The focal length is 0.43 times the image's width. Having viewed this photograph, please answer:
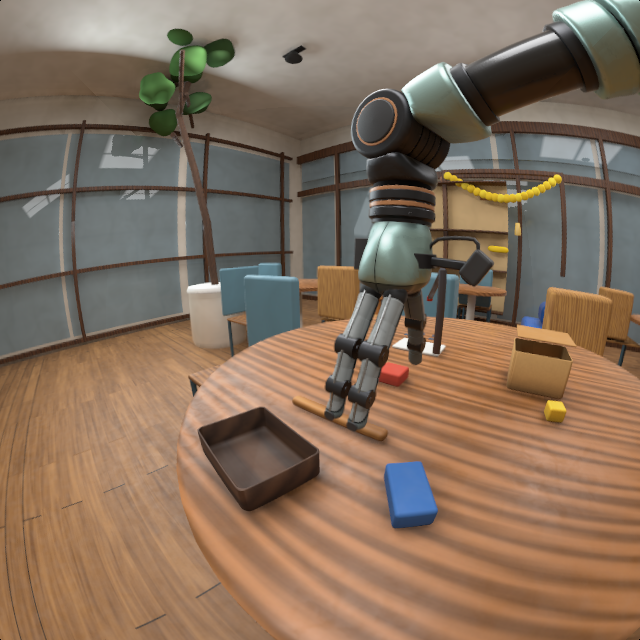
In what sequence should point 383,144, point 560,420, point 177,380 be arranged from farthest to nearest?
point 177,380, point 560,420, point 383,144

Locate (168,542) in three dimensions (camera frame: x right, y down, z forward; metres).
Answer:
(-0.621, 0.912, 0.727)

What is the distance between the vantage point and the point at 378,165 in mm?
189

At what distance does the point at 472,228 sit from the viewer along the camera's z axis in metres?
3.440

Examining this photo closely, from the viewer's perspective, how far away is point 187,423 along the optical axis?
0.433m

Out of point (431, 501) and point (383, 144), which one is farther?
point (431, 501)

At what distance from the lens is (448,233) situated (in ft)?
12.134

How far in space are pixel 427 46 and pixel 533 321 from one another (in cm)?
370.6

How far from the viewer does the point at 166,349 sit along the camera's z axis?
2.992m

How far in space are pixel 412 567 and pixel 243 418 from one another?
1.063 feet

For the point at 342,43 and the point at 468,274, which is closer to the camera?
the point at 468,274

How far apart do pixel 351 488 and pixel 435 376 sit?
1.316ft

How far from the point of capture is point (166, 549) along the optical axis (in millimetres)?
690

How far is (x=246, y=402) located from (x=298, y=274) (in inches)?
241.03

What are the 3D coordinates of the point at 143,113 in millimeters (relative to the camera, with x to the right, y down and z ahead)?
(-2935, -3434, 2919)

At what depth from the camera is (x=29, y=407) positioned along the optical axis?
1.336m

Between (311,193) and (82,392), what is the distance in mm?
5563

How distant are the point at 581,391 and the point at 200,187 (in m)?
3.756

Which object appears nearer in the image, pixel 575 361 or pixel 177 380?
pixel 575 361

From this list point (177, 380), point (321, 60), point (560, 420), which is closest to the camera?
point (560, 420)

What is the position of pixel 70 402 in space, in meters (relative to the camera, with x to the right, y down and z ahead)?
(-2.168, 0.717, 1.584)

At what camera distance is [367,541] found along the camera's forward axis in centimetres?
22.2

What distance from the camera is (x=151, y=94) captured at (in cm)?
208.4
